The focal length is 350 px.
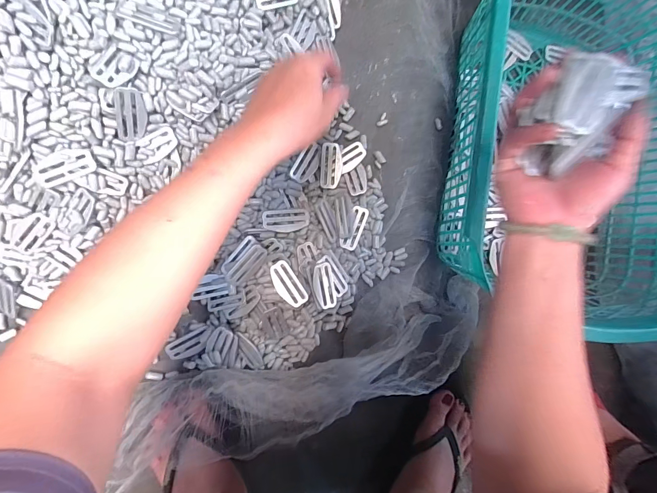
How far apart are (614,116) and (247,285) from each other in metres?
0.39

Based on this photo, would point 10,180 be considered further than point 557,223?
Yes

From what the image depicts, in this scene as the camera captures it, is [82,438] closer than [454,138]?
Yes

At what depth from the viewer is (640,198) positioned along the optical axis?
0.49 m

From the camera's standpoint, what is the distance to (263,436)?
41.9cm

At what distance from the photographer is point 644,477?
41.2 cm

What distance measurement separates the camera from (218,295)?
46.5cm

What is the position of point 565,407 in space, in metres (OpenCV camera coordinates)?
(0.169, 0.115, 0.248)

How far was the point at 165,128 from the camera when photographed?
0.39 m

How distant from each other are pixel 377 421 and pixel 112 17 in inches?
22.88

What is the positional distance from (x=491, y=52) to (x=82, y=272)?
394mm

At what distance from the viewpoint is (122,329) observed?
0.21 meters

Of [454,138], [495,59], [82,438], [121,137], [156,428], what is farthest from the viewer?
[454,138]

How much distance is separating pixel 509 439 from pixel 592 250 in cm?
42.7

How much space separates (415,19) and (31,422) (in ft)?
1.85

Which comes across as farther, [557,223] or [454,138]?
[454,138]

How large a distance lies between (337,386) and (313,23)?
465mm

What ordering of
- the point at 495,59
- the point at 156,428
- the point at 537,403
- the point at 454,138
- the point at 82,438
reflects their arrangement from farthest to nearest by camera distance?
the point at 454,138
the point at 156,428
the point at 495,59
the point at 537,403
the point at 82,438

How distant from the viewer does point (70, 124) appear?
357 millimetres

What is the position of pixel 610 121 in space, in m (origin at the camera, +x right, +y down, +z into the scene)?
(0.201, -0.089, 0.249)

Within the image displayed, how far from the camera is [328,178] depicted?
1.521 ft

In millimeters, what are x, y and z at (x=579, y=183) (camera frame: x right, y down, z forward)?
(188, -47, 260)

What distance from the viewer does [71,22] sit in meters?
0.33
